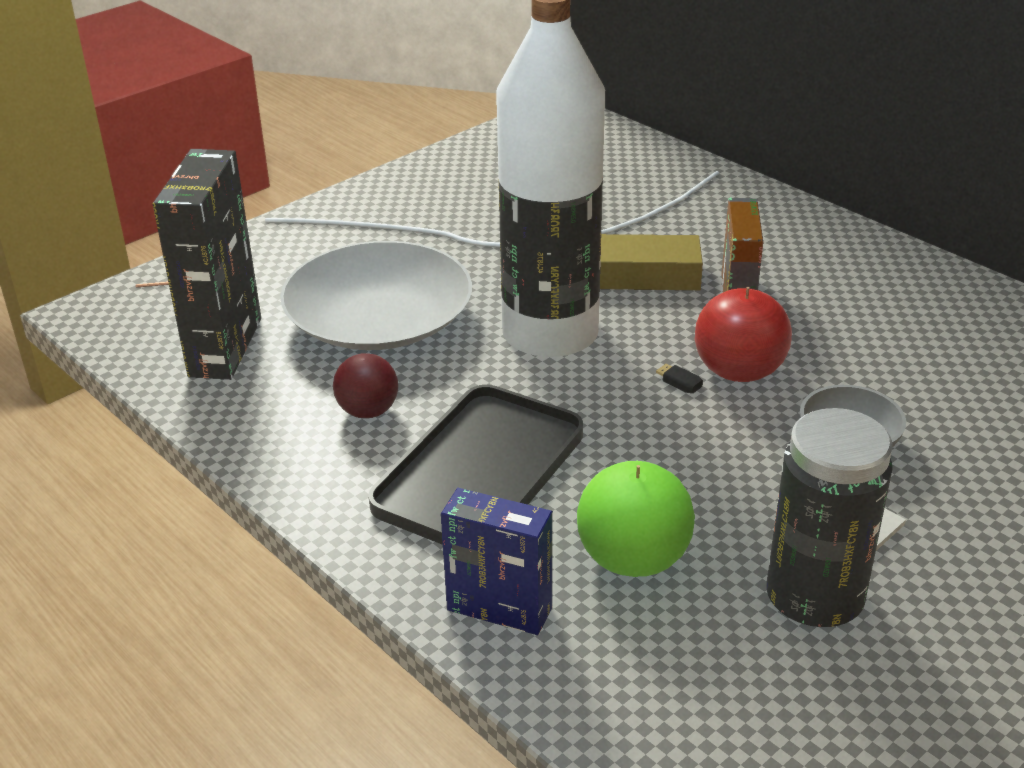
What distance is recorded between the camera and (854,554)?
85.7cm

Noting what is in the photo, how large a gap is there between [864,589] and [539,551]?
0.225m

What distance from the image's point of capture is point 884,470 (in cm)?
83.0

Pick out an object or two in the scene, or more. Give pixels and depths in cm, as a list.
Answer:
- block (650, 262): 123.3 cm
- box (742, 245): 116.2 cm

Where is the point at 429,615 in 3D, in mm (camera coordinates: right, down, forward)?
(-58, 162, 917)

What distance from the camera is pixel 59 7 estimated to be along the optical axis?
90.44 inches

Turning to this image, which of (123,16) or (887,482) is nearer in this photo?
(887,482)

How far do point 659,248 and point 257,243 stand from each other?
407mm

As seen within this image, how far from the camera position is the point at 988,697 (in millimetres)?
851

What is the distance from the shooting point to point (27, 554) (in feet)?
7.525

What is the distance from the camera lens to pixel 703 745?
825 millimetres

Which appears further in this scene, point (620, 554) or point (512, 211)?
point (512, 211)

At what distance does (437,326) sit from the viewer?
114.8cm

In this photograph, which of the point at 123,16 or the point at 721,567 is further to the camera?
the point at 123,16

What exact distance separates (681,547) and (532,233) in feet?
1.036

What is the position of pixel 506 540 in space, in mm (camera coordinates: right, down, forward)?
(-4, 102, 857)

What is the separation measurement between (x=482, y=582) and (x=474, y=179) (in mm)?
655

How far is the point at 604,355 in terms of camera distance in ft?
3.826
